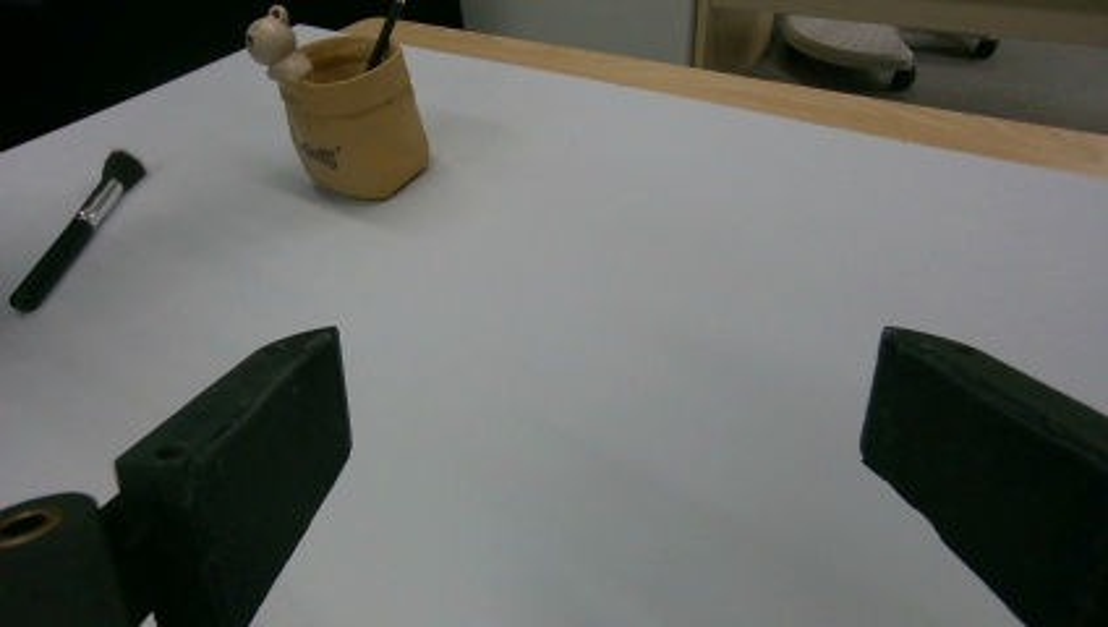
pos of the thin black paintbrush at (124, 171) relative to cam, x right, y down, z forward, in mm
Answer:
(-304, -100, 399)
